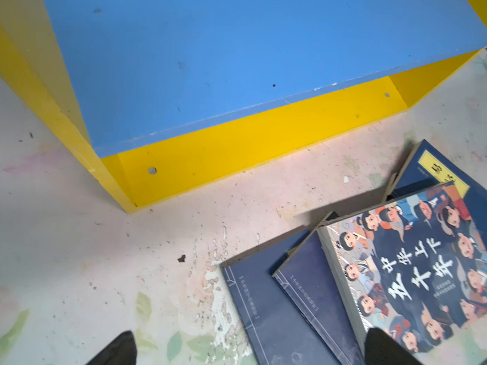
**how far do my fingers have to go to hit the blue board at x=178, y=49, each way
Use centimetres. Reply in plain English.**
To land the fingertips on the blue board at x=178, y=49, translate the gripper 5.6 centimetres left, 10.8 centimetres up and 16.6 centimetres forward.

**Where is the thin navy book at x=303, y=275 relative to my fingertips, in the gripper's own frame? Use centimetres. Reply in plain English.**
Using the gripper's own axes, the move from the fingertips to the thin navy book at x=303, y=275 is 7.1 centimetres right, 11.9 centimetres down and 16.4 centimetres forward.

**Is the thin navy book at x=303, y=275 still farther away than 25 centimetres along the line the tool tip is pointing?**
no

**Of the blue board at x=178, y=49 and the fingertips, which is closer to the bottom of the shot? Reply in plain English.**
The fingertips are nearer the bottom of the shot than the blue board at x=178, y=49.

